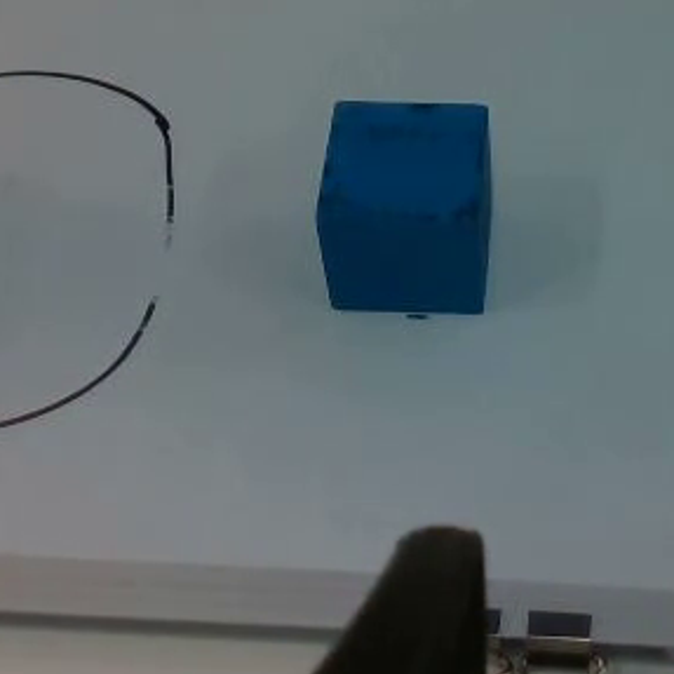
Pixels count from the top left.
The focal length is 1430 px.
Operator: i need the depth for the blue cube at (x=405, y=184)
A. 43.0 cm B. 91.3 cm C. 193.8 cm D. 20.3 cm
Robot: A.
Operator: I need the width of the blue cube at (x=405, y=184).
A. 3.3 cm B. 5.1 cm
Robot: B.
